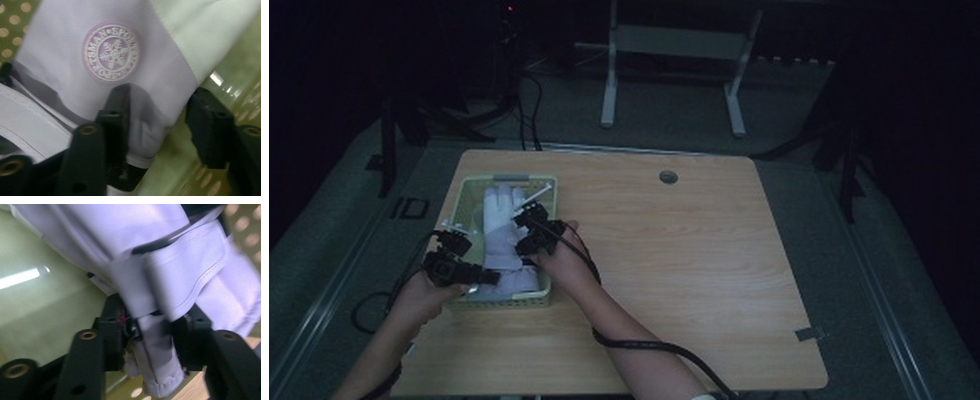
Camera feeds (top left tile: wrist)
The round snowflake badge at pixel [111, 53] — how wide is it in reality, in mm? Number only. 27
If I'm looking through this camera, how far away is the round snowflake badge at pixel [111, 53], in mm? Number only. 90
